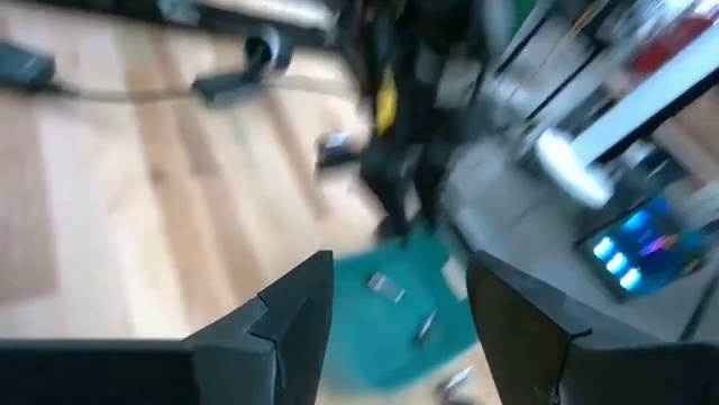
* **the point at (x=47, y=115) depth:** 0.39 meters
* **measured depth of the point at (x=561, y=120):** 3.32 meters
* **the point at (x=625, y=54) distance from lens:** 2.85 meters
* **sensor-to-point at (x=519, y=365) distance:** 0.07 meters
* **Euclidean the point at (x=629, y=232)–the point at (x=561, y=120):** 1.27 meters
